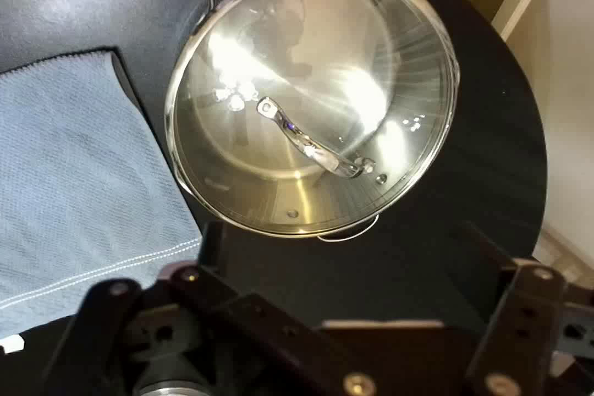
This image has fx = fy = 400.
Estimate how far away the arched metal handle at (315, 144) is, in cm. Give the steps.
Physical span ≈ 9.9 cm
Endpoints: (256, 108), (362, 173)
Span in the image = sqrt((362 - 256)^2 + (173 - 108)^2) = 124 px
Distance = focal length * physical span / span in the image = 400 * 9.9 / 124 = 31.9 cm
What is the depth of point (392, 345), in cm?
9.0
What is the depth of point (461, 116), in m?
0.49
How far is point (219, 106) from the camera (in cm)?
44.7
